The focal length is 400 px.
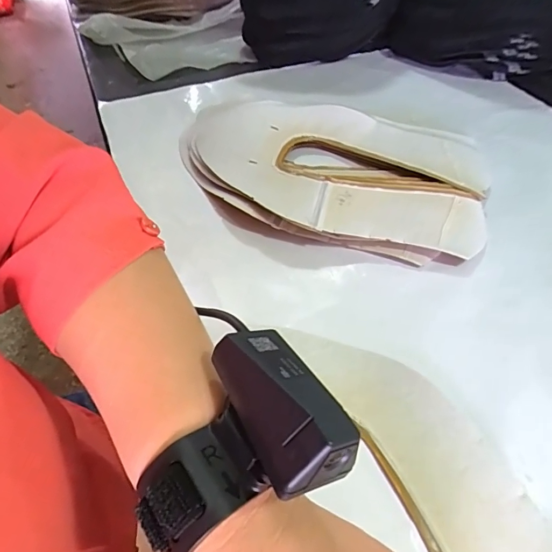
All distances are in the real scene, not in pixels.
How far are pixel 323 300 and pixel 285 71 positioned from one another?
1.356 feet

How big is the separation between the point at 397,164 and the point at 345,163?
0.174 feet

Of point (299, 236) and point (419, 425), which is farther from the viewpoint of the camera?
point (299, 236)

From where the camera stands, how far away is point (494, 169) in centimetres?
39.9

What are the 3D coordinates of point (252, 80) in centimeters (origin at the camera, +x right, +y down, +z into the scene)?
(-3.3, -27.2, 56.3)

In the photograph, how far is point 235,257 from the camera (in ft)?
1.189

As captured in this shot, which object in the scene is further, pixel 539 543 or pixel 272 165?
pixel 272 165

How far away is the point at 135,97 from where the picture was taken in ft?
1.694

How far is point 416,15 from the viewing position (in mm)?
548

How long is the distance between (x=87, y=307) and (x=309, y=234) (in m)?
0.200

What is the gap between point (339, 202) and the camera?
35.6 cm

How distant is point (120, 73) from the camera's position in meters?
0.608

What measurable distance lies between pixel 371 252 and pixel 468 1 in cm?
38.2

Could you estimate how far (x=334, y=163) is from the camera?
430 millimetres

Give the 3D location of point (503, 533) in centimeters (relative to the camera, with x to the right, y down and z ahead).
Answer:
(12.0, 13.6, 21.4)

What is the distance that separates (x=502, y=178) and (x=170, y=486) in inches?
15.53

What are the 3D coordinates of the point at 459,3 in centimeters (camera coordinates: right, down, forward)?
(22.5, -33.5, 49.8)

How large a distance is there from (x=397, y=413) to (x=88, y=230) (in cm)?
20.5

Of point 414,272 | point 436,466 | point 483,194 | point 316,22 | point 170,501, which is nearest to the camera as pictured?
point 170,501

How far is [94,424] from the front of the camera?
359 mm

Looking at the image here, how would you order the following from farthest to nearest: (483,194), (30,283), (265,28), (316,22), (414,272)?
1. (265,28)
2. (316,22)
3. (483,194)
4. (414,272)
5. (30,283)

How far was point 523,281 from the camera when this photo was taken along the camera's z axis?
1.071 feet

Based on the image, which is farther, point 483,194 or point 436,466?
point 483,194
